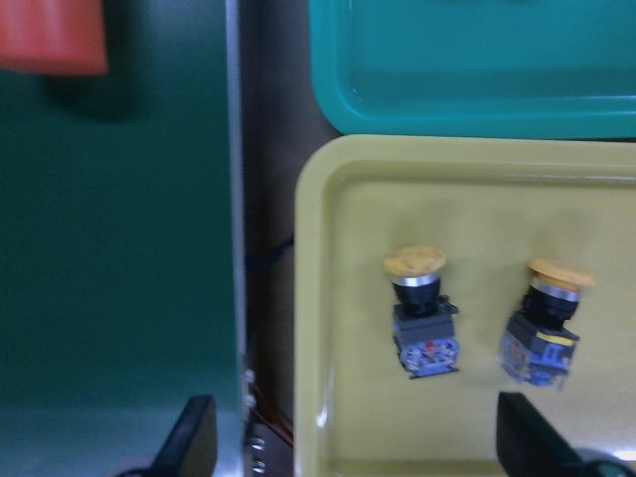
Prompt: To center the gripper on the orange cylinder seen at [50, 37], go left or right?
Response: Left, as far as I can tell.

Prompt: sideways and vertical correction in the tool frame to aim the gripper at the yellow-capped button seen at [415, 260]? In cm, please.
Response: Move 4.4 cm right and 3.5 cm up.

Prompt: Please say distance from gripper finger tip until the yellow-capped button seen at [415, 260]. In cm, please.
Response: Distance is 12.7 cm.

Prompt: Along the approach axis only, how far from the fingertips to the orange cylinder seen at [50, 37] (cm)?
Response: About 3.8 cm along the axis.

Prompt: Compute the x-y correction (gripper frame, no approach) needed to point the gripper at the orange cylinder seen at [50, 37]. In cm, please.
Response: It's 12.2 cm left and 13.8 cm up.

